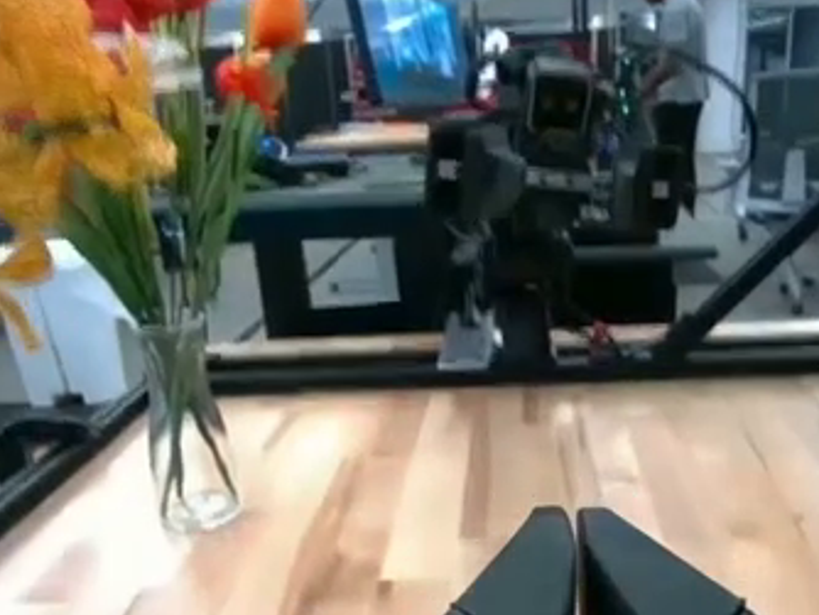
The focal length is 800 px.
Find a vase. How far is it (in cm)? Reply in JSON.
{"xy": [192, 464], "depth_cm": 55.0}
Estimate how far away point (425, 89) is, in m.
1.154
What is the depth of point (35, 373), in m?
3.132
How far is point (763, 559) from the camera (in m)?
0.478
